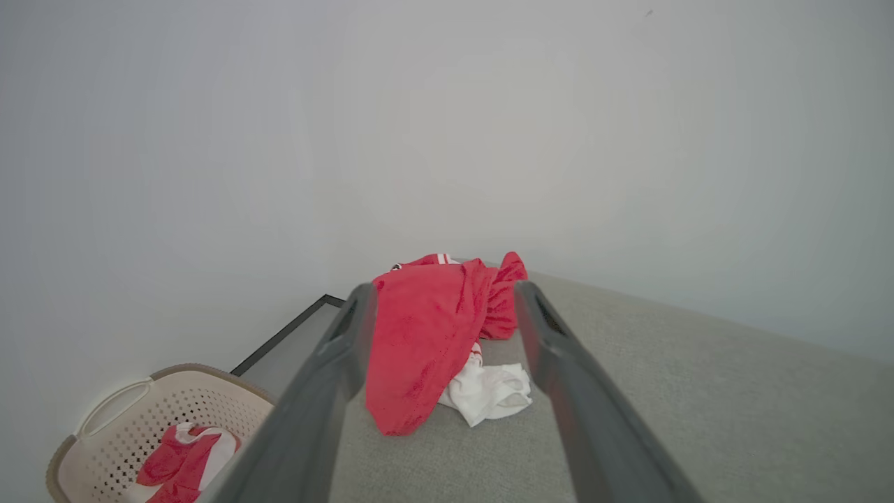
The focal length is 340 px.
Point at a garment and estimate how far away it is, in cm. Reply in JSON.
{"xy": [489, 390], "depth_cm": 27.8}
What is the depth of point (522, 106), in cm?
54.1
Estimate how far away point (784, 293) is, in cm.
51.4
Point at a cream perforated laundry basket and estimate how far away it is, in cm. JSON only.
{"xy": [193, 393], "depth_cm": 57.5}
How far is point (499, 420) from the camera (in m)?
0.285
